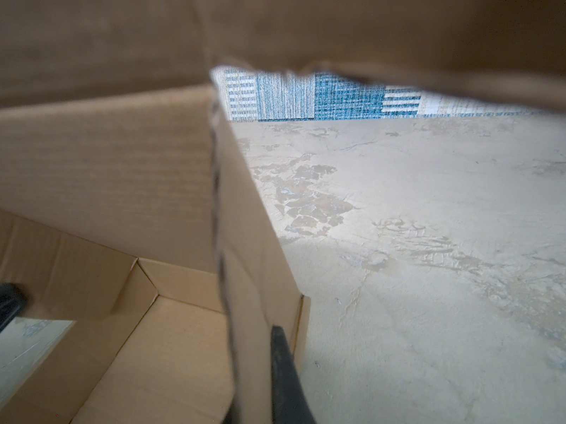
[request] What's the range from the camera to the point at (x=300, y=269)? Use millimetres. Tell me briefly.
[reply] About 245 millimeters from the camera.
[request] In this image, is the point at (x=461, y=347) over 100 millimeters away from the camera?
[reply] yes
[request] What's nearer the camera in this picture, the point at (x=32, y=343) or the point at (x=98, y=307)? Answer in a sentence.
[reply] The point at (x=98, y=307) is the nearer one.
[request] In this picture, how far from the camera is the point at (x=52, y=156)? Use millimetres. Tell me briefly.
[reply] About 59 millimeters from the camera.
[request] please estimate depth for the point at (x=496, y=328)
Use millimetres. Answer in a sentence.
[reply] I'd say 198 millimeters.
